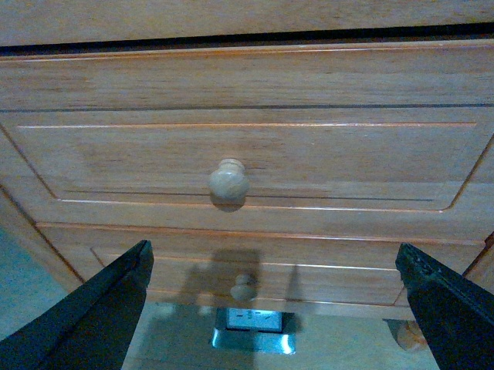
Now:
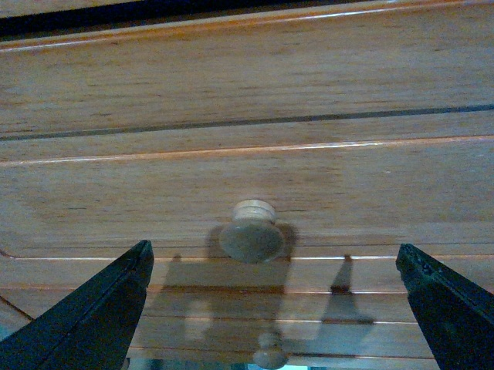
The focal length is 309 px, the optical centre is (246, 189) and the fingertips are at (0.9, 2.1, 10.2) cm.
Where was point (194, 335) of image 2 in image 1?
[189, 274]
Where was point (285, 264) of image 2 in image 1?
[254, 210]
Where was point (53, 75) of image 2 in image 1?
[117, 73]
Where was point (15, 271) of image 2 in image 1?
[58, 211]
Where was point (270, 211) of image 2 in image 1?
[241, 167]
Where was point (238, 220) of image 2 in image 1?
[219, 170]
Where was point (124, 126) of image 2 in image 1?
[153, 106]
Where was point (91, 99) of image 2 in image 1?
[137, 88]
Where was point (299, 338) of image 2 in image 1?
[267, 278]
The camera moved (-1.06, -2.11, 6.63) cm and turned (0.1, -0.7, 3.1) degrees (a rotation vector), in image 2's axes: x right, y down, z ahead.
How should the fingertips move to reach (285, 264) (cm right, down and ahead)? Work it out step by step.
Match in image 1: (254, 210)
Lens distortion: small
Corrected for the turn = (254, 210) rotated by (-0.1, 0.7, -3.1) degrees = (259, 210)
Disparity in y = 210 - 264 = -54 px
Pixels from centre = 210 - 189 = 21 px
Depth = (focal length * move down - pixels from centre * move ahead) / disparity = (309 * (-2.11) - 21 * 6.63) / (-54) = (-651.99 - 139.23) / (-54) = -791.22 / (-54) = 14.7 cm
Right of the camera = (x - centre x) * depth / focal length = (285 - 246) * 14.7 / 309 = 1.9 cm
Down from the camera = (y - centre y) * depth / focal length = (264 - 189) * 14.7 / 309 = 3.6 cm
From the fingertips = (right, down, depth) - fingertips = (1.9, 3.6, 14.7) - (0.9, 2.1, 10.2) = (1.0, 1.5, 4.5) cm
Is that point where the fingertips would close? no
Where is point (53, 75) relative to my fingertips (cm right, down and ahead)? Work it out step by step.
Match in image 1: (117, 73)
Lens distortion: small
Corrected for the turn = (117, 73) rotated by (-0.1, 0.7, -3.1) degrees = (115, 81)
Disparity in x = 115 - 53 = 62 px
Pixels from centre = 115 - 246 = -131 px
Depth = (focal length * move right - pixels from centre * move ahead) / disparity = (309 * (-1.06) - (-131) * 6.63) / 62 = (-327.54 - (-868.53)) / 62 = 540.99 / 62 = 8.7 cm
Right of the camera = (x - centre x) * depth / focal length = (53 - 246) * 8.7 / 309 = -5.4 cm
Down from the camera = (y - centre y) * depth / focal length = (75 - 189) * 8.7 / 309 = -3.2 cm
From the fingertips = (right, down, depth) - fingertips = (-5.4, -3.2, 8.7) - (0.9, 2.1, 10.2) = (-6.3, -5.3, -1.5) cm
Is that point where the fingertips would close? no
